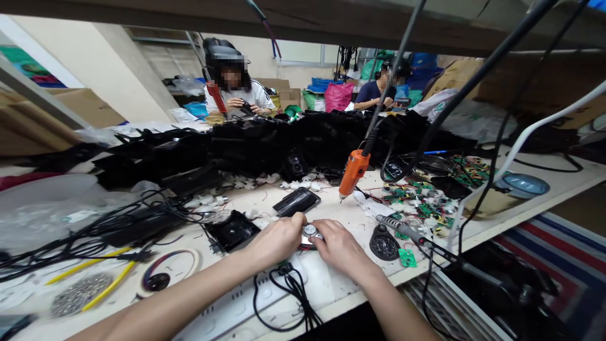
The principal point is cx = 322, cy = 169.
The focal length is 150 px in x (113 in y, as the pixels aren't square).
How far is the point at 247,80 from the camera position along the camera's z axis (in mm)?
961

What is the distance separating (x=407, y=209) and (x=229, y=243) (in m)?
0.451

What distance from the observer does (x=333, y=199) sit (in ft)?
1.512

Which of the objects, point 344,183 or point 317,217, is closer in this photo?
point 344,183

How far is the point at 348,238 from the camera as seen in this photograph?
281mm

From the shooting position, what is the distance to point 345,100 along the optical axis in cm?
217.8

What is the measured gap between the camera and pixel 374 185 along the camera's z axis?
21.04 inches

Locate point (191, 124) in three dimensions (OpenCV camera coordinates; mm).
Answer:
(-784, -354, 899)

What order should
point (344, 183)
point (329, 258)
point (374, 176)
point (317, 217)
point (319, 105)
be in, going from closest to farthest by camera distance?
point (329, 258), point (344, 183), point (317, 217), point (374, 176), point (319, 105)

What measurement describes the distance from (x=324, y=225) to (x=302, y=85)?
3112 mm

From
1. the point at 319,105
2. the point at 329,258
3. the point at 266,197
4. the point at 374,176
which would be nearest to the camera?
the point at 329,258

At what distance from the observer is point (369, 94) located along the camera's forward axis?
139.3cm

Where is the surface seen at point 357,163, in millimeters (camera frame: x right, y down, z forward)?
(58, -12, 252)

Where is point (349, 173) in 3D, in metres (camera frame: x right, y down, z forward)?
(0.053, 0.010, 0.288)

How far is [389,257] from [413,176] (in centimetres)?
38.5

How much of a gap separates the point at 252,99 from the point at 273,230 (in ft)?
4.120

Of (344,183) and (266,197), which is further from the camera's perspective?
(266,197)

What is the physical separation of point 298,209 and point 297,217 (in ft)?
0.344

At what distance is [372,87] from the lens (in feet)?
4.512

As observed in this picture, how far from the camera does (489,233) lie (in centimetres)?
40.0

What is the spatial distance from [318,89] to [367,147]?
268.6 cm

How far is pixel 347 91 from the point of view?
7.040 feet
